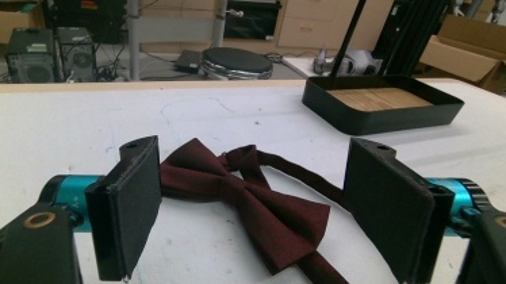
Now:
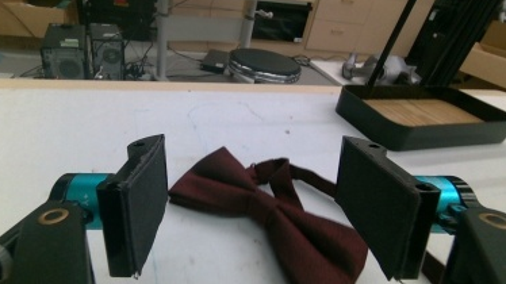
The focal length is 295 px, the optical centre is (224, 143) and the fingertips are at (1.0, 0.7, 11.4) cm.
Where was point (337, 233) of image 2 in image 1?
[300, 207]
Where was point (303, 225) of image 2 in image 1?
[270, 202]
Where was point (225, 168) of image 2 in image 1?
[197, 157]
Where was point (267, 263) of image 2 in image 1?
[238, 239]
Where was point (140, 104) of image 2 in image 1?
[113, 104]
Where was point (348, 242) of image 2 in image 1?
[310, 215]
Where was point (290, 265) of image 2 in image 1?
[259, 239]
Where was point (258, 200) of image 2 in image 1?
[229, 184]
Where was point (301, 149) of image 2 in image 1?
[270, 138]
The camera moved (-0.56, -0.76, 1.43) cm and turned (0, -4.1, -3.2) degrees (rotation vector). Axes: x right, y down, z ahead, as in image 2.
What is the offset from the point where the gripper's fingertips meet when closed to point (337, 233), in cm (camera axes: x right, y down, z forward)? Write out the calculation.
Match in image 1: (300, 207)
Lens distortion: small
Corrected for the turn = (300, 207) rotated by (0, 4.1, 3.2) degrees = (319, 213)
Shift in y = 213 - 233 = -20 px
Pixels from centre = 213 - 143 = 70 px
Depth = (focal length * move down - pixels from centre * move ahead) / shift = (295 * (-0.76) - 70 * 1.43) / (-20) = (-224.2 - 100.1) / (-20) = -324.3 / (-20) = 16.2 cm
Right of the camera = (x - centre x) * depth / focal length = (337 - 224) * 16.2 / 295 = 6.2 cm
Down from the camera = (y - centre y) * depth / focal length = (233 - 143) * 16.2 / 295 = 4.9 cm
Offset = (right, down, depth) - fingertips = (6.2, 4.9, 16.2) - (1.0, 0.7, 11.4) = (5.2, 4.2, 4.8) cm
Between the fingers? no
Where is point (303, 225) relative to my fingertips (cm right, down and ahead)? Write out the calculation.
Match in image 1: (270, 202)
Lens distortion: small
Corrected for the turn = (270, 202) rotated by (0, 4.1, 3.2) degrees = (288, 206)
Shift in y = 206 - 225 = -19 px
Pixels from centre = 206 - 143 = 63 px
Depth = (focal length * move down - pixels from centre * move ahead) / shift = (295 * (-0.76) - 63 * 1.43) / (-19) = (-224.2 - 90.09) / (-19) = -314.29 / (-19) = 16.5 cm
Right of the camera = (x - centre x) * depth / focal length = (303 - 224) * 16.5 / 295 = 4.4 cm
Down from the camera = (y - centre y) * depth / focal length = (225 - 143) * 16.5 / 295 = 4.6 cm
Offset = (right, down, depth) - fingertips = (4.4, 4.6, 16.5) - (1.0, 0.7, 11.4) = (3.4, 3.9, 5.1) cm
Between the fingers? no
